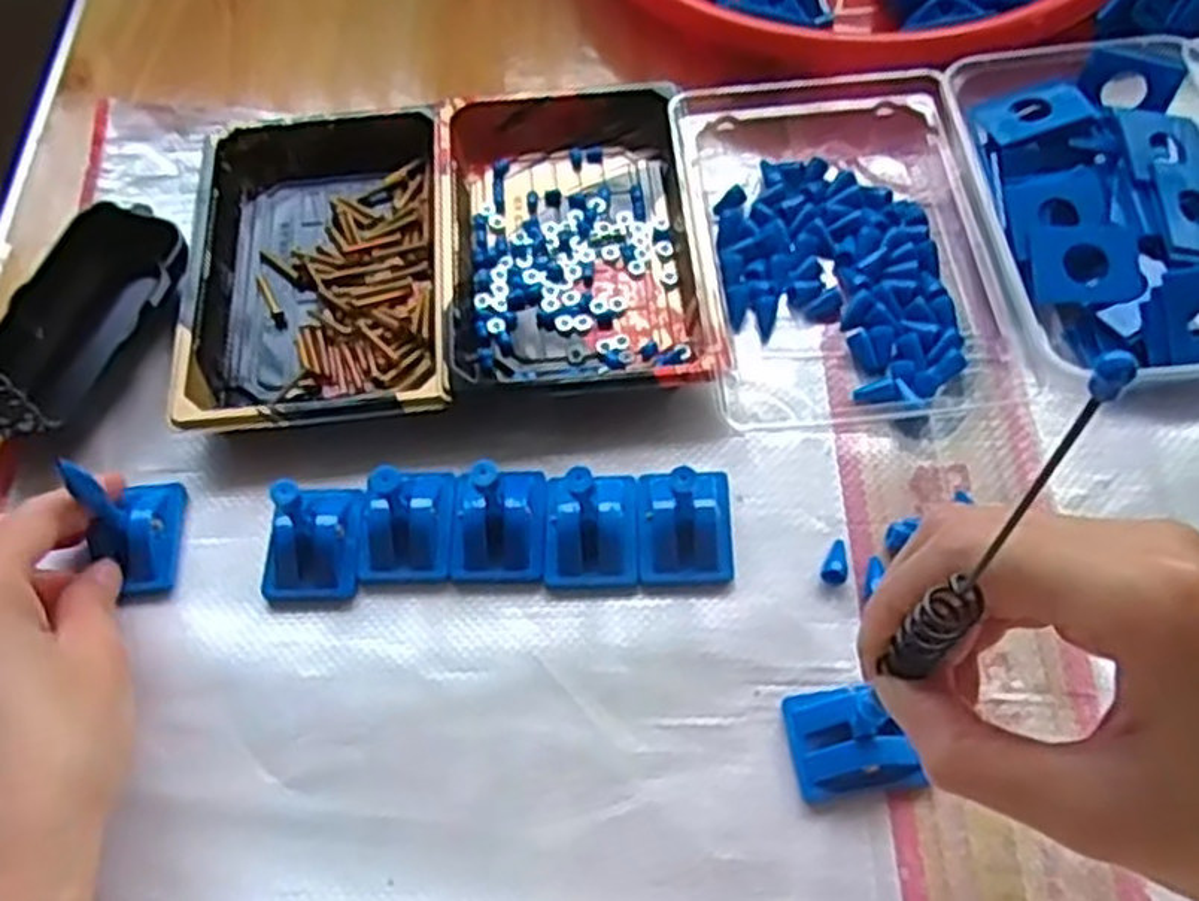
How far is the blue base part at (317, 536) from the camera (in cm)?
37.7
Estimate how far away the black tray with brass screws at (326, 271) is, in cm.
44.6
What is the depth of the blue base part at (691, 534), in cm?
38.2
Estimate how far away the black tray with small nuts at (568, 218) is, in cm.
44.4
